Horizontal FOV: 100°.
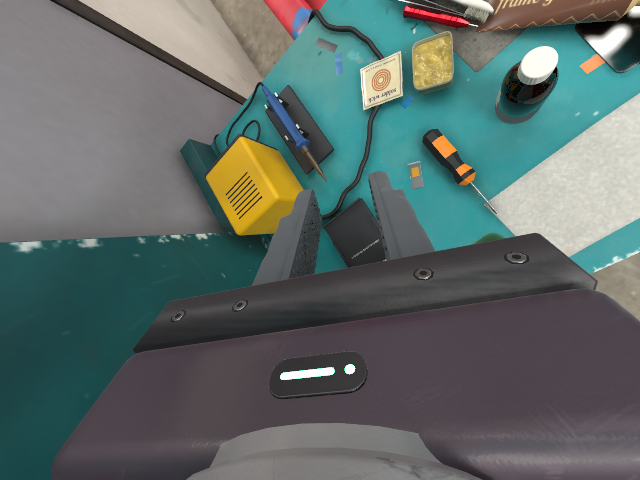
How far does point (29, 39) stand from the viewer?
396 mm

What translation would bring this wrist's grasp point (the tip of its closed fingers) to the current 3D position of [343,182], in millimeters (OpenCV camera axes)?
(20, -59, 230)

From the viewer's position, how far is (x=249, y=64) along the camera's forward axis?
131.1 cm

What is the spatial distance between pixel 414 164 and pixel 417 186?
0.098 ft

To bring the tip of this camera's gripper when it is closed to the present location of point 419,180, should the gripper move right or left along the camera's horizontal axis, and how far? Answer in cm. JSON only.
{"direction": "right", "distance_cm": 11.7}

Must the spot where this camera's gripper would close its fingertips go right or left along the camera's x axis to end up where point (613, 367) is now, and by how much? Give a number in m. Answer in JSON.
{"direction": "right", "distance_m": 0.026}

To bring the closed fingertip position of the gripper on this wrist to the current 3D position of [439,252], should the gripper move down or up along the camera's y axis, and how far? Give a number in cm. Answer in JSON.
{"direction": "down", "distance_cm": 3.2}

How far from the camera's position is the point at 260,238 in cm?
47.9

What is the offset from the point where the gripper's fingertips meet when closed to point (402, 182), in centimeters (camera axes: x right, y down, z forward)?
(9.8, -5.1, 19.1)

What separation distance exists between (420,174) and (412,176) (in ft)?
0.034

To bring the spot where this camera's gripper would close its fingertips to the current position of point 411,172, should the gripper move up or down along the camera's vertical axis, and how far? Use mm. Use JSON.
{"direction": "up", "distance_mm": 63}

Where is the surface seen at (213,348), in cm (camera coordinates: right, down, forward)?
(-2.6, 2.6, 6.5)

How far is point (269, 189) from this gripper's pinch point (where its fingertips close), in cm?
19.6

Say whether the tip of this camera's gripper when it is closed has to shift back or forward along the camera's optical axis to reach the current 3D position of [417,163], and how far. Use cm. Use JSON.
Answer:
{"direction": "forward", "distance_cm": 18.0}

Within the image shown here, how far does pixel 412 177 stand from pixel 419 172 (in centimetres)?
1.1

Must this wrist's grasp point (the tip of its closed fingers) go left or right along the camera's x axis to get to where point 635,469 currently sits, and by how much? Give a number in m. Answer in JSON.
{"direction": "right", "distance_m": 0.021}

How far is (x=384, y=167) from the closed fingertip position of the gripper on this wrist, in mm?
227

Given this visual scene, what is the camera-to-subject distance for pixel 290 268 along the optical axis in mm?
106

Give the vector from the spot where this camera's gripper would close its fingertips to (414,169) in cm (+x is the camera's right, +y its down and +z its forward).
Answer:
(11.1, -6.6, 18.2)

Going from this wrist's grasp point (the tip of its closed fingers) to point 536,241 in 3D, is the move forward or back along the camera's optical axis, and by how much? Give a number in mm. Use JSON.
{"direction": "back", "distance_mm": 118}
